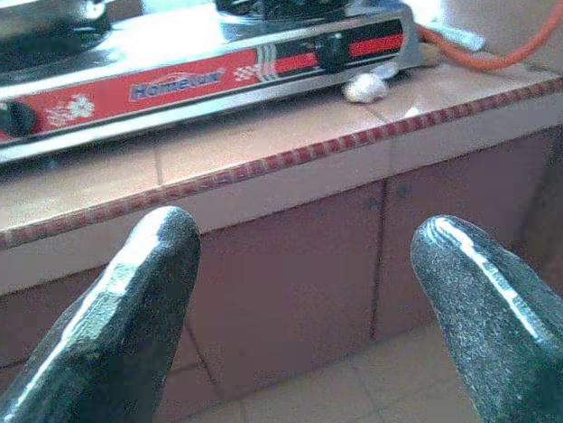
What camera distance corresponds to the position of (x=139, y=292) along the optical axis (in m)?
0.066

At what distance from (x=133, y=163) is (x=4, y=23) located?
8.17 inches

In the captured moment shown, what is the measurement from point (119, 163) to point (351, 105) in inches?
11.53

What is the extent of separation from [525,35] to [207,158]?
478 millimetres

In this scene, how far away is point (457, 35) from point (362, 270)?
1.380 ft

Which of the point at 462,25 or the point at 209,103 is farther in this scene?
the point at 462,25

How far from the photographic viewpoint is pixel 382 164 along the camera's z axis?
1.444 feet

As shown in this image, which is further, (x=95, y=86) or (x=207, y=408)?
(x=207, y=408)

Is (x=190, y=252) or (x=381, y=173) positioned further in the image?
(x=381, y=173)

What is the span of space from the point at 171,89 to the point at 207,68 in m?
0.049

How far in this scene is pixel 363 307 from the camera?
29.14 inches

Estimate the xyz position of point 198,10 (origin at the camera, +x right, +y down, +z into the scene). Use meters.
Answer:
(-0.140, -0.342, 0.620)

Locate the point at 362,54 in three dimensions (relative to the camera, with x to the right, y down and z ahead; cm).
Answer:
(10.6, -20.4, 47.3)

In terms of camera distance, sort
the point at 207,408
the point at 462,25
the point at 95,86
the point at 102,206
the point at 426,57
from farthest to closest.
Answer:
the point at 207,408 → the point at 462,25 → the point at 426,57 → the point at 95,86 → the point at 102,206

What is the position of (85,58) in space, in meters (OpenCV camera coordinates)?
(-0.243, -0.189, 0.453)

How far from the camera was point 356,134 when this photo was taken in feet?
1.361

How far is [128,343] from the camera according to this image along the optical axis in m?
0.061

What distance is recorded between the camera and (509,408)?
0.063 metres

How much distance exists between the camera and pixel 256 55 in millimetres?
446

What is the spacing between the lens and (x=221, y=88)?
44.1cm

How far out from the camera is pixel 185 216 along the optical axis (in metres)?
0.095

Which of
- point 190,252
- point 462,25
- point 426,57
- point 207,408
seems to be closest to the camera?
point 190,252
